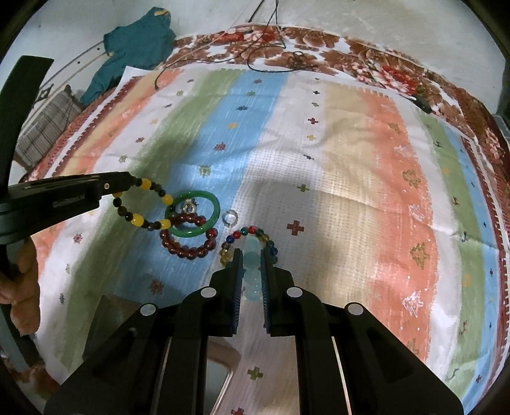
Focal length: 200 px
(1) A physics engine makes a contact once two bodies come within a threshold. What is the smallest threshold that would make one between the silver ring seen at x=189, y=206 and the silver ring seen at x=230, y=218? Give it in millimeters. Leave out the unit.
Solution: 40
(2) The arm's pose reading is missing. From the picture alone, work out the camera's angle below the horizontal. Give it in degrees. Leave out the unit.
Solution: 61
